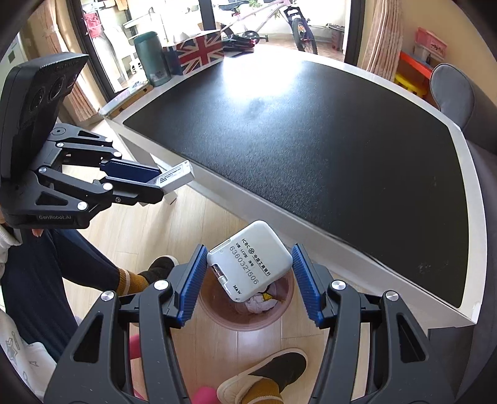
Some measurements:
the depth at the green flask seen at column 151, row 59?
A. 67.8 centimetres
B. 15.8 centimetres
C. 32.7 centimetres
C.
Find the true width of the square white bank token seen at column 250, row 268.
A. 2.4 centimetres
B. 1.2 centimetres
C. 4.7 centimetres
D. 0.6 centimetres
C.
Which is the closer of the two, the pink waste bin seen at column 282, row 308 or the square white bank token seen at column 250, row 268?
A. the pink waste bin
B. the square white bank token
B.
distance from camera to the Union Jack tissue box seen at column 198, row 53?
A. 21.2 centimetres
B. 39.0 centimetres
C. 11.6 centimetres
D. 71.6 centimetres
B.
